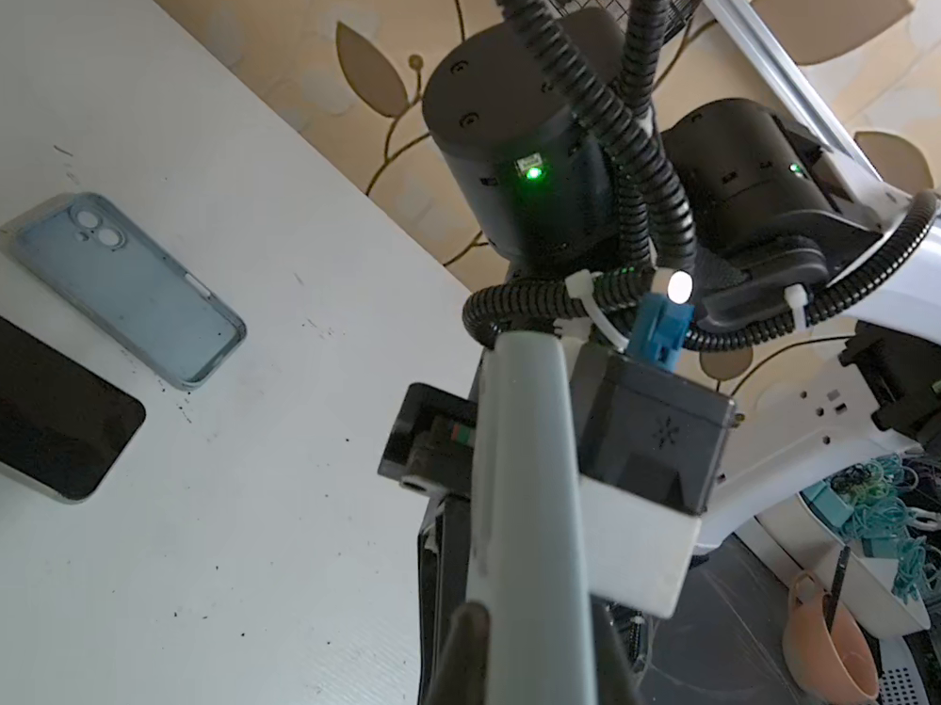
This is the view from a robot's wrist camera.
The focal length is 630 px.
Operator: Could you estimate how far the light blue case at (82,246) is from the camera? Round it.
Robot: 44 centimeters
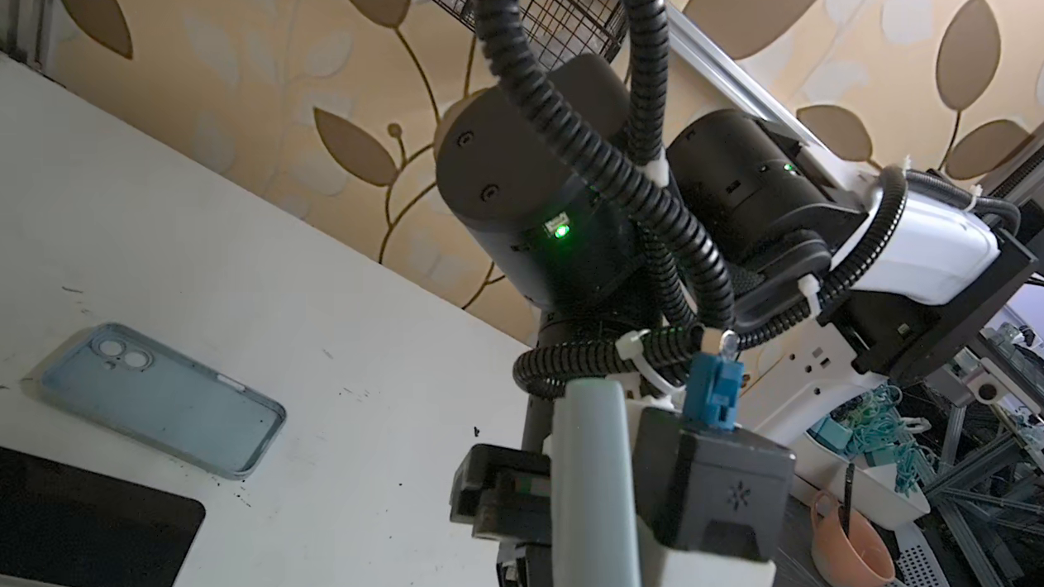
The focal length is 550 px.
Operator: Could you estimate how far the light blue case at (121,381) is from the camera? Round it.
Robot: 42 centimeters
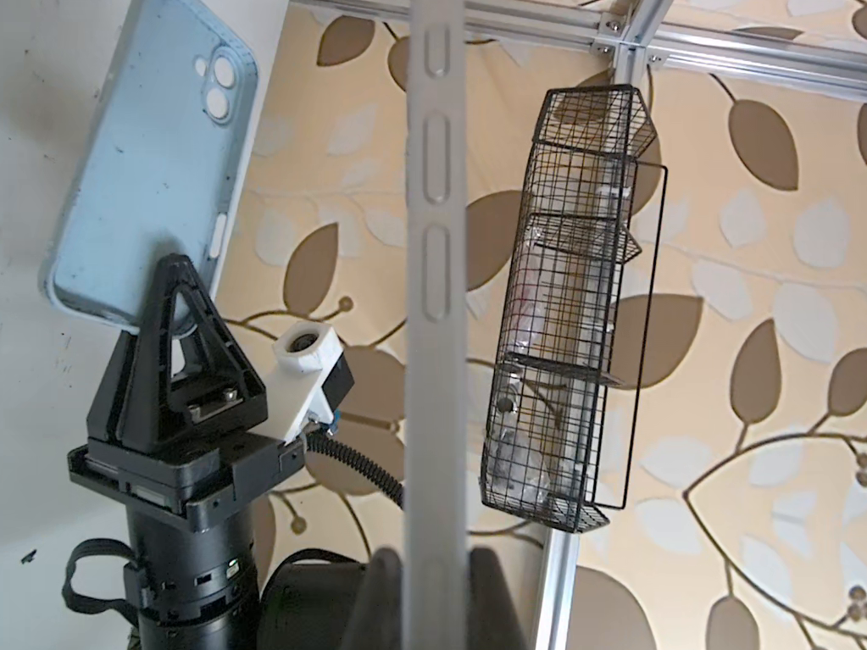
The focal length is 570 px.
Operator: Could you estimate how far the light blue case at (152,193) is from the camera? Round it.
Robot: 27 centimeters
